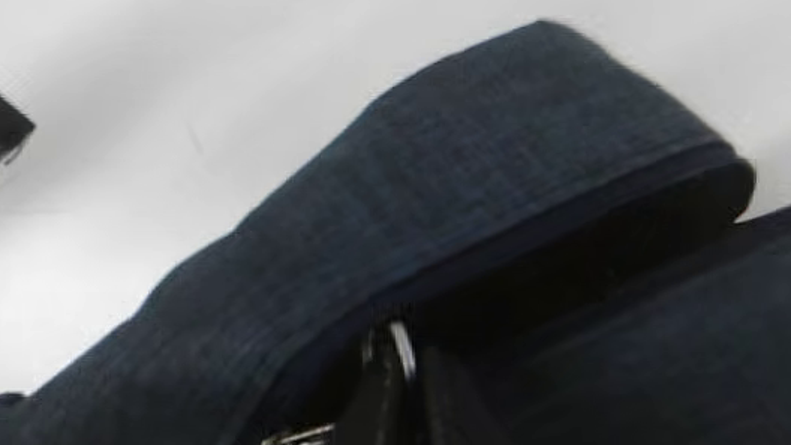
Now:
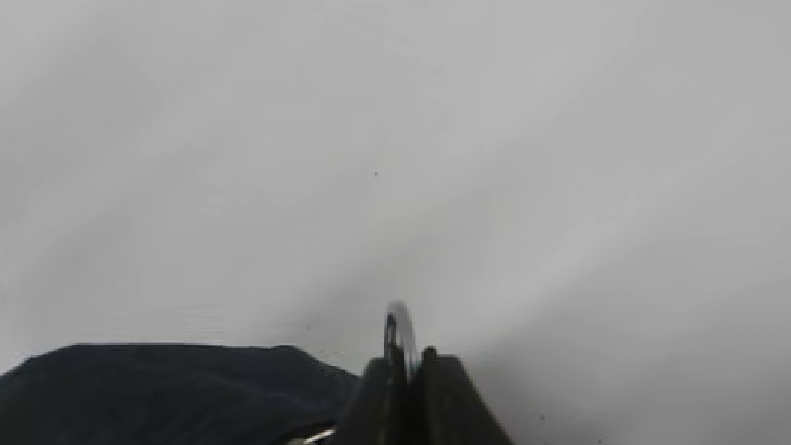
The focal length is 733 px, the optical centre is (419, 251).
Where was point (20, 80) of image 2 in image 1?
out of view
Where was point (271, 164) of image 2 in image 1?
[464, 41]
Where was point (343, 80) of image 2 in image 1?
out of view
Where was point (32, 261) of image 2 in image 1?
[220, 123]
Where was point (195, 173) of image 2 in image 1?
[384, 47]
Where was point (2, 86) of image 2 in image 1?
out of view
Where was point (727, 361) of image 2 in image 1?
out of view
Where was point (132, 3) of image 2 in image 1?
out of view
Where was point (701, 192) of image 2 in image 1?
out of view
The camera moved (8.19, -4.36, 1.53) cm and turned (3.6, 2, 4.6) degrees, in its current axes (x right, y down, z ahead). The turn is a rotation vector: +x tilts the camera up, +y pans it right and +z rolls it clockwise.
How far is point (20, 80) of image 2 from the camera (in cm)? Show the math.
In image 1: out of view, so can't triangulate
Depth ≈ 49.9 cm
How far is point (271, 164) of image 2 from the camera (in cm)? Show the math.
In image 1: (464, 41)
Lens distortion: small
With the camera's turn undone = (464, 41) rotated by (-3.6, -2, -4.6) degrees = (423, 88)
Disparity in x = 423 - 271 = 152 px
Pixels from centre = 423 - 419 = 4 px
Depth = (focal length · move right - pixels from centre · move ahead) / disparity = (733 · 8.19 - 4 · 1.53) / 152 = (6003.27 - 6.12) / 152 = 5997.15 / 152 = 39.5 cm
